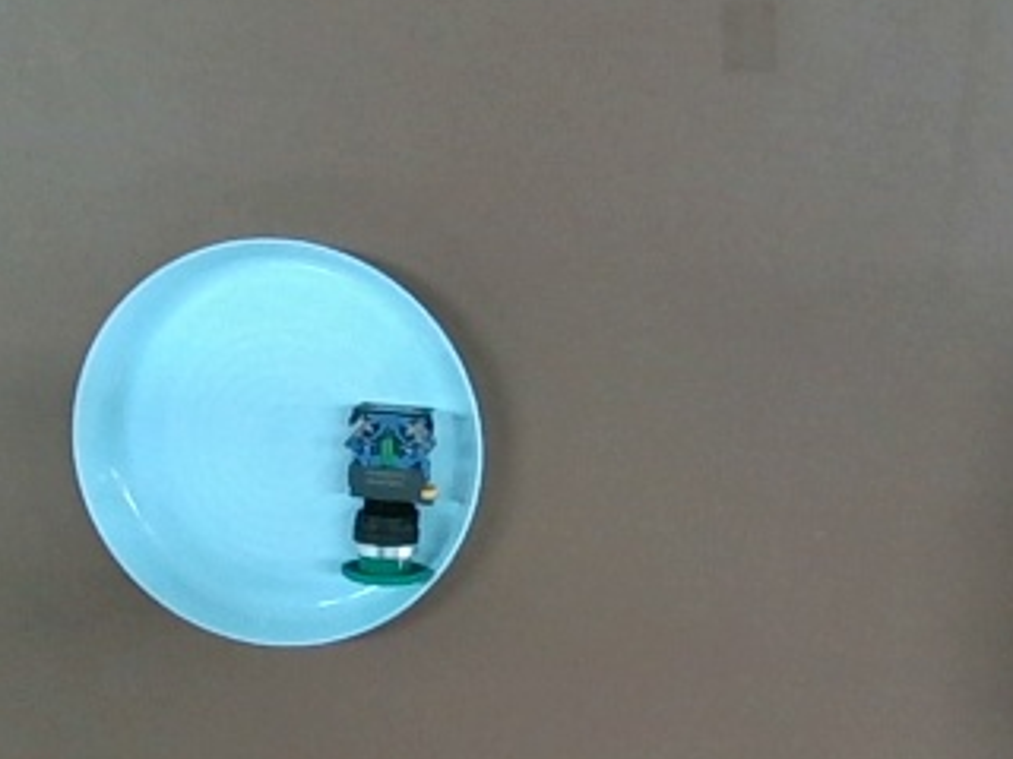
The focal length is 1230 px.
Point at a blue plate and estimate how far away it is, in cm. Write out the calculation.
Location: (229, 374)
Edge pixels: (74, 442), (482, 442)
Size in the image = 482 - 74 = 408 px
True size ~ 18.5 cm
Depth = focal length * true size / size in the image = 1230 * 18.5 / 408 = 55.8 cm
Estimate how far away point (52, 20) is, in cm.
53.2
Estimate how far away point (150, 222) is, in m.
0.548
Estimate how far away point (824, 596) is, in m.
0.566
